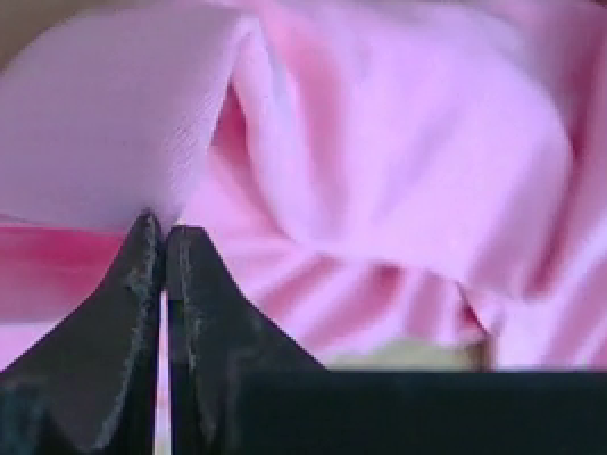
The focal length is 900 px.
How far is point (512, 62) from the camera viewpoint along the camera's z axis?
1.025 feet

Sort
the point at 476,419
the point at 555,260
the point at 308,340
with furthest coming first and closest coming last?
the point at 555,260 > the point at 308,340 > the point at 476,419

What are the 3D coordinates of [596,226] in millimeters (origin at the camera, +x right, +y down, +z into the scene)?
(104, -1, 336)

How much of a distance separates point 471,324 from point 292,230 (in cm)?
12.8

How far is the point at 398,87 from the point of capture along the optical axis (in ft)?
0.93

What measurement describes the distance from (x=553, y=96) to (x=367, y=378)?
0.31 m

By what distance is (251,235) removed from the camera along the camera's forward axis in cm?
27.7

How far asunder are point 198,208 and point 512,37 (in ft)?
0.44

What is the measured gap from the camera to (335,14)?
269 mm

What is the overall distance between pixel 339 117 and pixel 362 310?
0.09 meters

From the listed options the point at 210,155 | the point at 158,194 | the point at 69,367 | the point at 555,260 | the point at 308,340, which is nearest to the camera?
the point at 69,367

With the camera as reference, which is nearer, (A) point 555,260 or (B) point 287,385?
(B) point 287,385

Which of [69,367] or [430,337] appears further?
[430,337]

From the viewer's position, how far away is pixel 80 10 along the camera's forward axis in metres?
0.24

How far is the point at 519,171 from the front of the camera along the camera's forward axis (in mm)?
328

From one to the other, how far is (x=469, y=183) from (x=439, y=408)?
0.29m

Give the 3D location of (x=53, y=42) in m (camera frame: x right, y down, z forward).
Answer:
(-0.066, -0.049, 0.228)

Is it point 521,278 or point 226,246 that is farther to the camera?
point 521,278

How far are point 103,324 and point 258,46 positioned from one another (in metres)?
0.16

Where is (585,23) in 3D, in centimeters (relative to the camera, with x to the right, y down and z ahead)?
(10.6, -7.7, 34.5)

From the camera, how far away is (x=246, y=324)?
0.10 m

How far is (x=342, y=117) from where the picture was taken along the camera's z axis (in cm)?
27.4

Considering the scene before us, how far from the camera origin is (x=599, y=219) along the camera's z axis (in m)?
0.34
